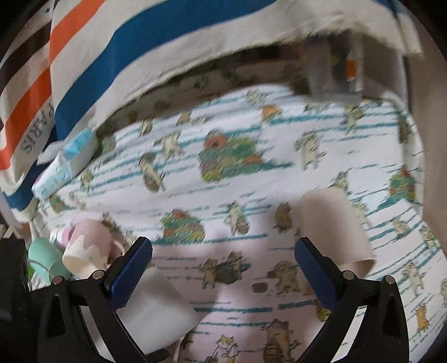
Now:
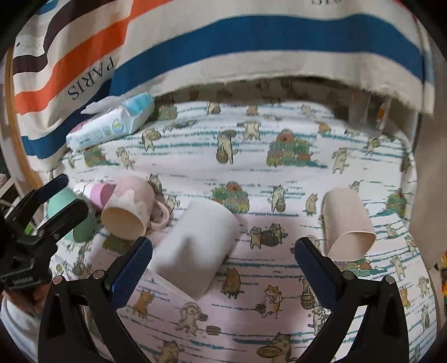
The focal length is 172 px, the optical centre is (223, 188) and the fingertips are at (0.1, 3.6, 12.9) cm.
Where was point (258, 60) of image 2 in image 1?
[163, 57]
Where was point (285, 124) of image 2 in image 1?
[215, 124]
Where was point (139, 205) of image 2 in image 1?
[89, 250]
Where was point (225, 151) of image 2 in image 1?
[152, 177]
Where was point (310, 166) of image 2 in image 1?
[266, 168]
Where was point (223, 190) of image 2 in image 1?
[172, 219]
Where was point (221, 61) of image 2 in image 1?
[127, 75]
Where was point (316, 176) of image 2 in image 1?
[280, 180]
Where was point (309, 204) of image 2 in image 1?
[281, 217]
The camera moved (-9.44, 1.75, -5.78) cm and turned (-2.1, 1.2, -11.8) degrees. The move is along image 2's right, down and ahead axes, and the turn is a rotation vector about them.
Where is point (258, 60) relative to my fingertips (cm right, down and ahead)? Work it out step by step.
Match in image 1: (163, 57)
Lens distortion: too large to triangulate
Depth by eye ≈ 20.3 cm
Right of the camera ≈ 5.3 cm
Down from the camera ≈ -19.4 cm
Offset = (right, down, depth) - fingertips = (5.3, -19.4, 20.3) - (0.1, 3.6, 12.9) = (5.2, -23.0, 7.4) cm
Between the fingers? no
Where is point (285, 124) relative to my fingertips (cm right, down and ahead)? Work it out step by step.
Match in image 1: (215, 124)
Lens distortion: too large to triangulate
Depth by eye ≈ 23.4 cm
Right of the camera ≈ 9.4 cm
Down from the camera ≈ -9.5 cm
Offset = (right, down, depth) - fingertips = (9.4, -9.5, 23.4) - (0.1, 3.6, 12.9) = (9.3, -13.1, 10.5) cm
Between the fingers? no
